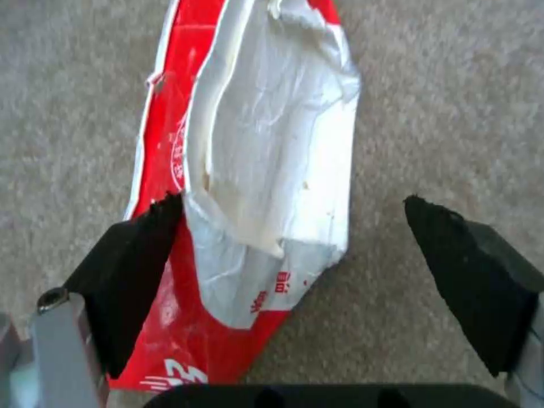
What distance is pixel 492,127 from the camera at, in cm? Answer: 12.2 centimeters
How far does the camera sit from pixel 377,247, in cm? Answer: 11.7 centimeters
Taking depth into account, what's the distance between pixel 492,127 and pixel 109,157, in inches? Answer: 6.9 inches
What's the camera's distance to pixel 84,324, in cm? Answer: 6.8 centimeters
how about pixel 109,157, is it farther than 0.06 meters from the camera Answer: yes
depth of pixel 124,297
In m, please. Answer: 0.081 meters
